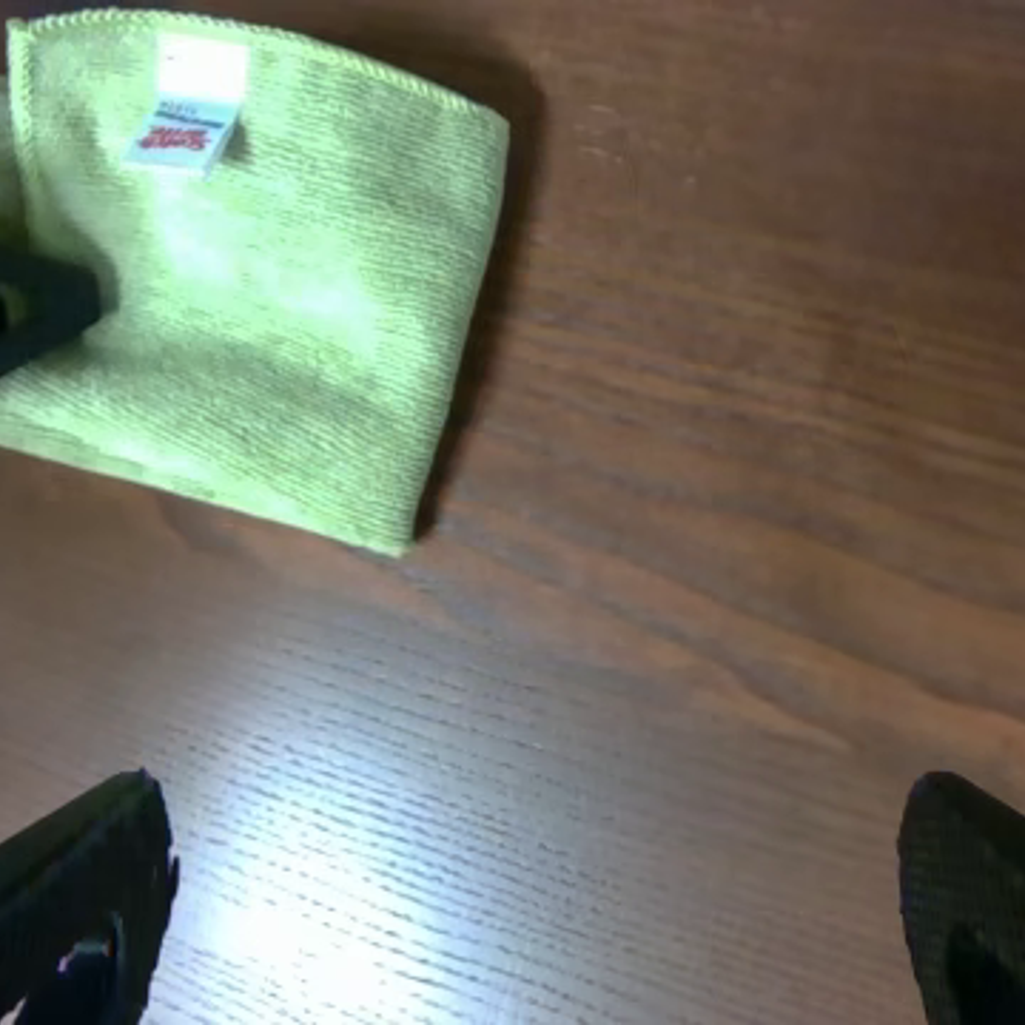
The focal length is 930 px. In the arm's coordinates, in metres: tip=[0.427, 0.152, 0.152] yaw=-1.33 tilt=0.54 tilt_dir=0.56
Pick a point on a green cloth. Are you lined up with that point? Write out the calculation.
Green cloth: pixel (249, 394)
Spot straight below the gripper: (632, 683)
Gap right in the image ≈ -0.101 m
Gap up in the image ≈ 0.077 m
Image right, in the arm's axes = (cos(yaw), sin(yaw)) = (cos(-1.33), sin(-1.33)) = (0.238, -0.971)
Image up, in the arm's axes = (-sin(yaw), cos(yaw)) = (0.971, 0.238)
Move = gap right × image right + gap up × image up = -0.101 × (0.238, -0.971) + 0.077 × (0.971, 0.238) = (0.051, 0.116) m
Target = tip + move = (0.427, 0.152) + (0.051, 0.116) = (0.478, 0.268) m
Distance to move = √(0.051² + 0.116²) = 0.127 m
Lined up (within 0.02 m)? 0.127 ≥ 0.02, so no
